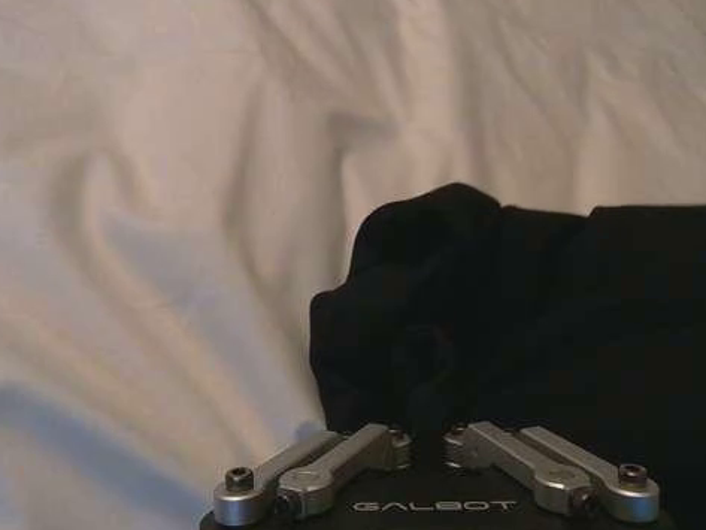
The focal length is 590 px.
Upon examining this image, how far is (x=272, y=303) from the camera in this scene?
218 millimetres

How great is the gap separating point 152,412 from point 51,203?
0.287 feet

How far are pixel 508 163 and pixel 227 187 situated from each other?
0.542 feet

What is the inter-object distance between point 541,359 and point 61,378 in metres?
0.167

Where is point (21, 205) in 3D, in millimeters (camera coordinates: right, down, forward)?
(-115, -21, 211)

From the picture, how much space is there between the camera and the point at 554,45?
46.8cm

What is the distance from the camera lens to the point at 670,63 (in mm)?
565

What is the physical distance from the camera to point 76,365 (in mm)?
185

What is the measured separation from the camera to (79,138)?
241 mm

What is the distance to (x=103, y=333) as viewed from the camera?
0.193 meters

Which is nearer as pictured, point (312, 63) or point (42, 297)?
point (42, 297)

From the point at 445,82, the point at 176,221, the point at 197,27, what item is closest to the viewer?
the point at 176,221

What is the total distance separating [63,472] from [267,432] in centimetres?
5.9

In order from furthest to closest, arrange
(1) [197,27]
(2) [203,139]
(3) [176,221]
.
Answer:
(1) [197,27] → (2) [203,139] → (3) [176,221]

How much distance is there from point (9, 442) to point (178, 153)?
0.127 metres

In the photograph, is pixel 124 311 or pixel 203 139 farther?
pixel 203 139

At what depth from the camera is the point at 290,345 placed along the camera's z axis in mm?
211

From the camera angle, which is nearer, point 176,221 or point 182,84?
point 176,221

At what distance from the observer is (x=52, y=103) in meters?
0.251

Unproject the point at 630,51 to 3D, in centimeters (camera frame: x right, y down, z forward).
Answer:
(26.3, -20.2, 54.7)

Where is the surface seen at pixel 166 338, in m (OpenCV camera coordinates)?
(-0.062, 0.024, 0.198)

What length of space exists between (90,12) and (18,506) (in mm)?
239

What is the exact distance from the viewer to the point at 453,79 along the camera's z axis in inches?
14.13
